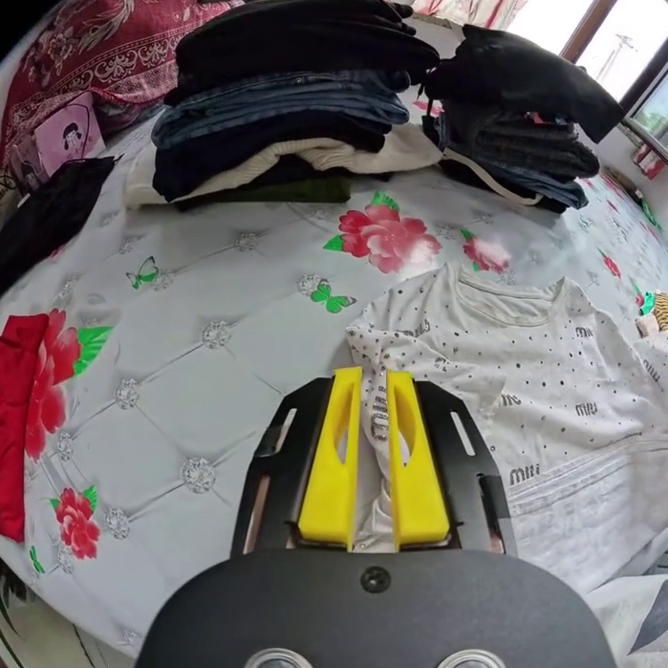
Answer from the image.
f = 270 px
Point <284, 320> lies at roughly 0.35 metres from the camera.
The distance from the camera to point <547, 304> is 0.39 metres.
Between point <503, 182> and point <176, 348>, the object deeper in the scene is point <503, 182>.
